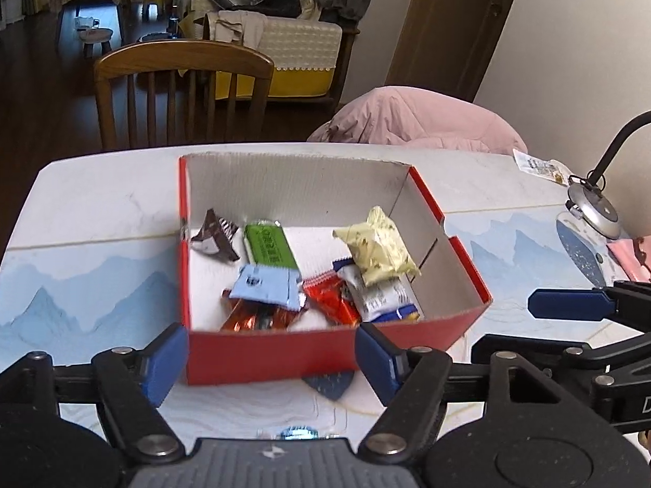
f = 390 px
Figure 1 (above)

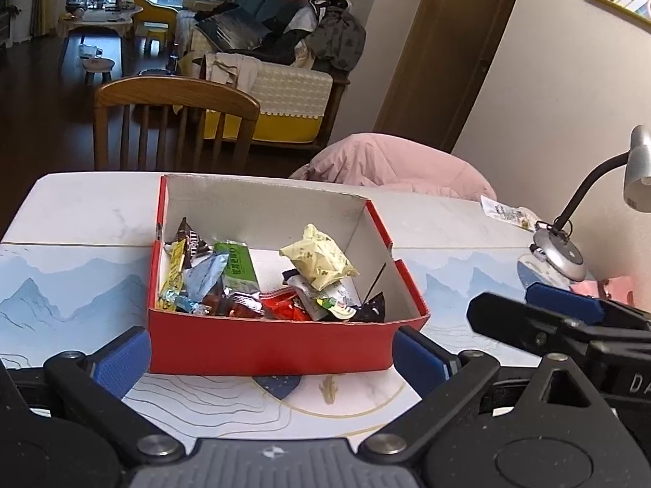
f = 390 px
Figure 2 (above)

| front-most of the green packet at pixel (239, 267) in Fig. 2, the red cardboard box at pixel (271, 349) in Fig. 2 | red cardboard box |
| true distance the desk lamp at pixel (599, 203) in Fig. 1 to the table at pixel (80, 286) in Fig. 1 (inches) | 41.6 |
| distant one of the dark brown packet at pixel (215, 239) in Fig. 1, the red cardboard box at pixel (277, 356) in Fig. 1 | dark brown packet |
